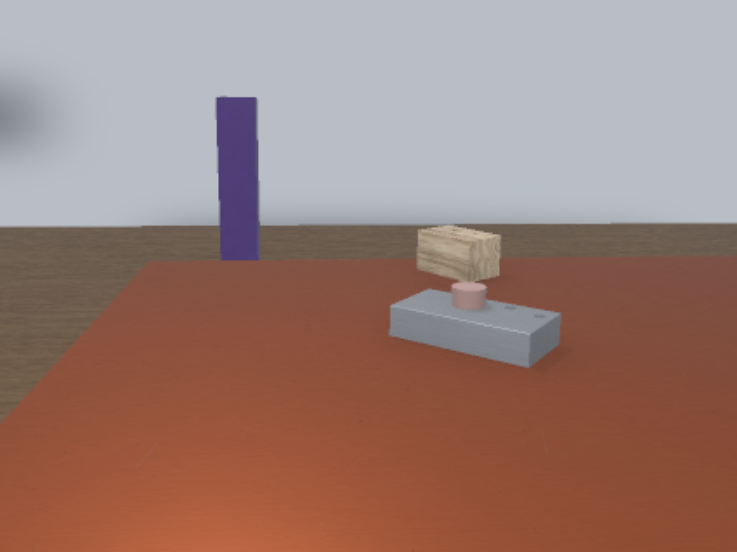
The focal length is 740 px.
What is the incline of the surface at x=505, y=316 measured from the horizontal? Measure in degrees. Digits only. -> 0
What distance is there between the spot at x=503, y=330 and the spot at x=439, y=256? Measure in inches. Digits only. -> 9.5
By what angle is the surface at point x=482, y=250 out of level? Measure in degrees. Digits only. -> 90
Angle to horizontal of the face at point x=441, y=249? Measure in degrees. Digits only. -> 90
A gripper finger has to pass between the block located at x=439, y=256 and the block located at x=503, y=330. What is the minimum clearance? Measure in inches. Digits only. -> 4.7
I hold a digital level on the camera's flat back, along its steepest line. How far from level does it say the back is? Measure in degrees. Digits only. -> 75
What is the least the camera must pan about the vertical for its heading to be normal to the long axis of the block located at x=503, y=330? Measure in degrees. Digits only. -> 35
